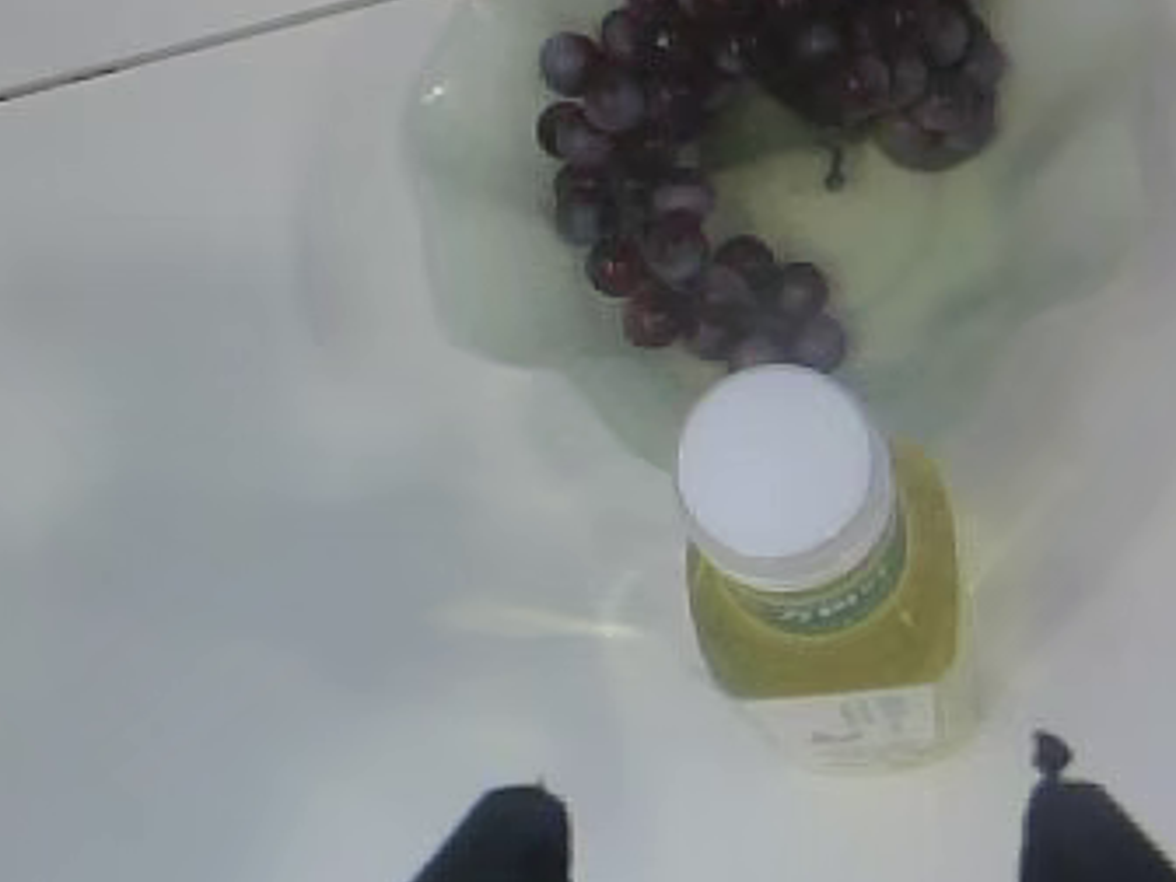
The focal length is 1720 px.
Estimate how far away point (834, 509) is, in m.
0.312
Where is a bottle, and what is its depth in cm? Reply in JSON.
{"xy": [820, 558], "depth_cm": 31.7}
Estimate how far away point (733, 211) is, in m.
0.554
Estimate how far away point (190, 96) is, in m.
0.609
